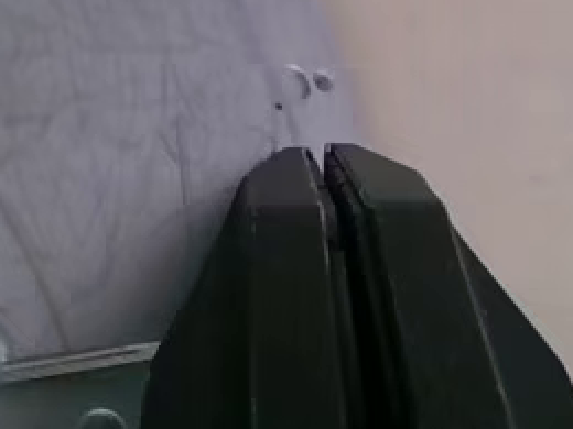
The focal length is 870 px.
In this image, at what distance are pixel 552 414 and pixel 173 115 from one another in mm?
54

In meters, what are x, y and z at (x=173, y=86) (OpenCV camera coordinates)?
(-0.013, -0.015, 0.101)

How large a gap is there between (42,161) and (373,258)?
0.124 ft

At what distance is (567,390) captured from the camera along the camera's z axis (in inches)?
2.63

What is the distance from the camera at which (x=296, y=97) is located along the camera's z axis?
0.11 metres

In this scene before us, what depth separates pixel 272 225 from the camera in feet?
0.26

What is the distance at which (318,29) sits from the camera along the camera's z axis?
119mm

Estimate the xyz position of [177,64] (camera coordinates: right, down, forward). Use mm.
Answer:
(-13, -18, 102)

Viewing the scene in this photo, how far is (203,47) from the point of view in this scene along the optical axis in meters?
0.10

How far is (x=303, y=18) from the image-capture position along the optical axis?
11.8cm

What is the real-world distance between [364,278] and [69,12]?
1.93 inches

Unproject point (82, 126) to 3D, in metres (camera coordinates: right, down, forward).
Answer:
(-0.022, -0.010, 0.093)

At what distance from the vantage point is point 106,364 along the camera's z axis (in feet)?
0.29

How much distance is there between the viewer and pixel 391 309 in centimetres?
6.7

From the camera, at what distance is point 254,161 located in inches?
4.09
